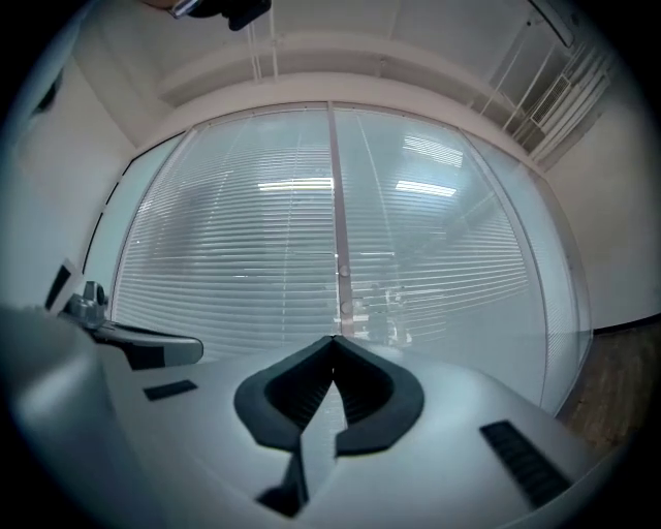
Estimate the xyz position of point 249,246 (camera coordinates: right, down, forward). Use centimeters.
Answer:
(-26.9, -5.3, 47.3)

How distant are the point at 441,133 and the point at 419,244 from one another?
3.768ft

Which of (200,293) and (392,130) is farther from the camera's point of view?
(392,130)

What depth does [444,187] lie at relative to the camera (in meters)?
0.611

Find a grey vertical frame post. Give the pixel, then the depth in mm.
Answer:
[338, 207], 521 mm

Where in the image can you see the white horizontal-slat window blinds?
(238, 249)

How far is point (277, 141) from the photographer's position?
670 millimetres

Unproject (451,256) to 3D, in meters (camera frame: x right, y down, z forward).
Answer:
(0.440, -0.022, 0.491)

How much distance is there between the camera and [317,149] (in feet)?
2.110

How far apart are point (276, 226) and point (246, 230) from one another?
10.9 cm

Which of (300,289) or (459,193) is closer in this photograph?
(300,289)

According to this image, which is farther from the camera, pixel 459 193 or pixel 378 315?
pixel 459 193

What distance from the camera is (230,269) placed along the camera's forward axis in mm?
446

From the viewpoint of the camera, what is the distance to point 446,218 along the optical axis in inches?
21.55

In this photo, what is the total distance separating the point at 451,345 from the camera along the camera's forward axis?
0.388 metres

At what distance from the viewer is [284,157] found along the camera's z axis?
618 millimetres

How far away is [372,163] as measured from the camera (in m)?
0.625

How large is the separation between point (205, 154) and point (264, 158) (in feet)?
1.496

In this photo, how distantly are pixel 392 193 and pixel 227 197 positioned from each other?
66.6 cm
